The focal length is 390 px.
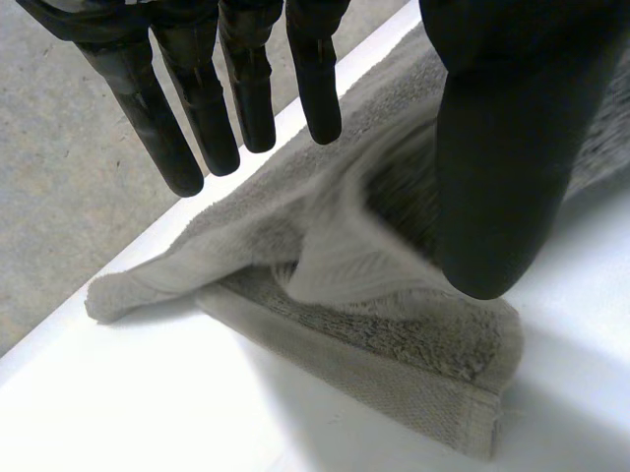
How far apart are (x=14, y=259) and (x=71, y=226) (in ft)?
0.27

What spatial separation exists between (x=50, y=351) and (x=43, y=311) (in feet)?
0.42

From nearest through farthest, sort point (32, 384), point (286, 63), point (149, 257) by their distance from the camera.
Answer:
point (32, 384)
point (149, 257)
point (286, 63)

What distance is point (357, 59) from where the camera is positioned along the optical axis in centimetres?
65.5

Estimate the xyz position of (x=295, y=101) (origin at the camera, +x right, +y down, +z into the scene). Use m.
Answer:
(-0.035, -0.238, 0.666)

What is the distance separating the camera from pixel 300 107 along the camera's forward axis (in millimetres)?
624

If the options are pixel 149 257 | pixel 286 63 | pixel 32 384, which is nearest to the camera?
pixel 32 384

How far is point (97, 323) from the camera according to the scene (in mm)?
469

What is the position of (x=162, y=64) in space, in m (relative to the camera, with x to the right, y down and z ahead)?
(-0.229, -0.263, 0.575)

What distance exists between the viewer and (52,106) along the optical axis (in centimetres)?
52.4

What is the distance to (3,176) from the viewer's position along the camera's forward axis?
514 millimetres

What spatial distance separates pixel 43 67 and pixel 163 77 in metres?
0.15

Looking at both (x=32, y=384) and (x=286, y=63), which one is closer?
(x=32, y=384)

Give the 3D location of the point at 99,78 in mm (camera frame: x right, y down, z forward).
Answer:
(-307, -229, 544)

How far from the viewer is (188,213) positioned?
560 millimetres

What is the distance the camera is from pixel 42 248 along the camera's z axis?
1.807 feet

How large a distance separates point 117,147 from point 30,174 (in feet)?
0.39

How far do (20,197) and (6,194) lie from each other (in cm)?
1.5

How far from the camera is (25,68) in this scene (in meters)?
0.50

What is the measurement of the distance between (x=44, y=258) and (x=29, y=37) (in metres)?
0.30

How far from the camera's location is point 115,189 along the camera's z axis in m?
0.58

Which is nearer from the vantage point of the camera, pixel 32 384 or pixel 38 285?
pixel 32 384
